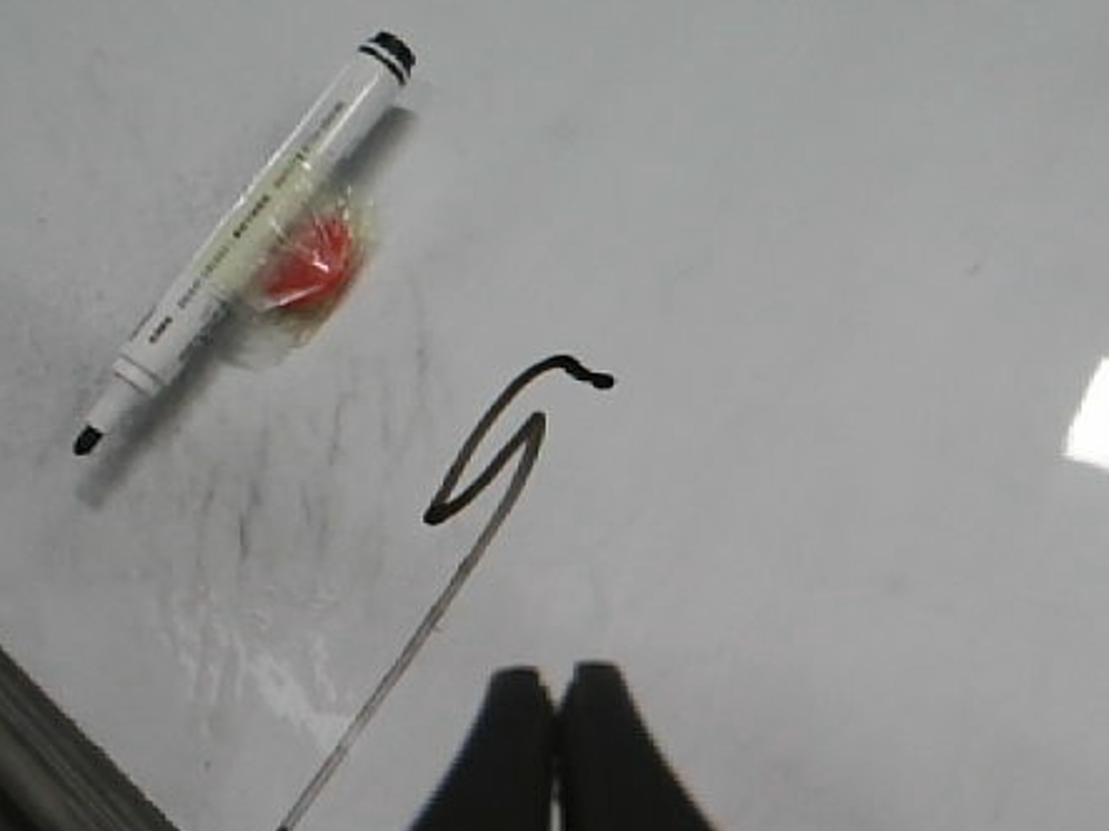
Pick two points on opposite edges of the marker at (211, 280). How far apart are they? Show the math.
True span: about 14.7 cm
Opposite edges: (75, 453), (402, 42)
Span in pixels = sqrt((402 - 75)^2 + (453 - 42)^2) = 525 px
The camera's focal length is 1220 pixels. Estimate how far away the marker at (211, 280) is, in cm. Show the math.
Distance = focal length * true span / span in pixels = 1220 * 14.7 / 525 = 34.2 cm
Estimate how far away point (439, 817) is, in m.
0.084
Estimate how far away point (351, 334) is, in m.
0.331
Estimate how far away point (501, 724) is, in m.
0.098
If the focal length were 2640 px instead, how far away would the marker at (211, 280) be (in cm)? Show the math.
Distance = focal length * true span / span in pixels = 2640 * 14.7 / 525 = 73.9 cm
